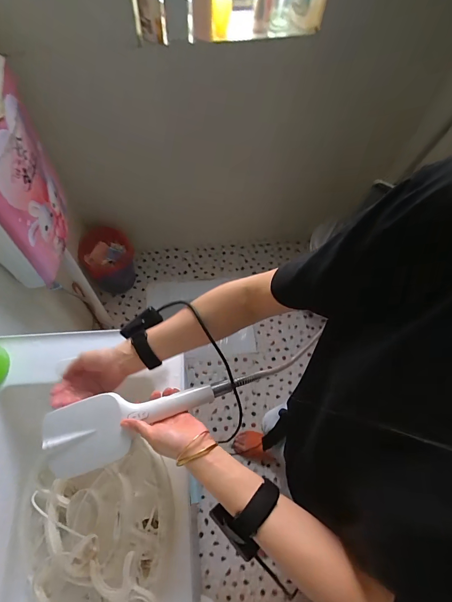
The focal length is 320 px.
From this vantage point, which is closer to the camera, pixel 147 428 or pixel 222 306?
pixel 147 428

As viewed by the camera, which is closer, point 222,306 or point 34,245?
point 222,306

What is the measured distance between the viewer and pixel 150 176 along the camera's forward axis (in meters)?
1.307

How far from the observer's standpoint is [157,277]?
163.4 cm

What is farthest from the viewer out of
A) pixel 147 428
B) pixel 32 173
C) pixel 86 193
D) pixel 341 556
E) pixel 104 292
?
pixel 104 292

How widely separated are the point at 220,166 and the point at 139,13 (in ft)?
1.613

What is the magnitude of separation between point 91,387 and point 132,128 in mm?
913

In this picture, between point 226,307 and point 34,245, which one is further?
point 34,245

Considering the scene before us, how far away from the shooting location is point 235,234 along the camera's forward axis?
169.0 centimetres

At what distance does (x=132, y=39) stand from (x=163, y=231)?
763 mm

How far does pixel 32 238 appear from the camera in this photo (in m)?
0.786

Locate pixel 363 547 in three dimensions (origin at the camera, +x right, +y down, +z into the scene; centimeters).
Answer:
(12.5, 22.7, 27.3)

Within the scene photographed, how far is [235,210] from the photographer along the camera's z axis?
1544 mm

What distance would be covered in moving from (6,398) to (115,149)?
0.940 meters

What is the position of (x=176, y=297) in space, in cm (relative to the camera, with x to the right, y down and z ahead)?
(-26.5, -0.1, 164.6)

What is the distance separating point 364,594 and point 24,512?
585 millimetres

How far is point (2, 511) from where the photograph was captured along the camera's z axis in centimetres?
49.1

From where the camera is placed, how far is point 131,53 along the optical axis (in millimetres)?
935

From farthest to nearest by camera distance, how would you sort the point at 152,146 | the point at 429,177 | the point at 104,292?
the point at 104,292 → the point at 152,146 → the point at 429,177

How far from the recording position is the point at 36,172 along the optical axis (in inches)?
31.85

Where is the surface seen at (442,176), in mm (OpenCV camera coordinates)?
(154, -86, 262)

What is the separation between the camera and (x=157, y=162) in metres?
1.238

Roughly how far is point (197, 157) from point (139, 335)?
93.7cm
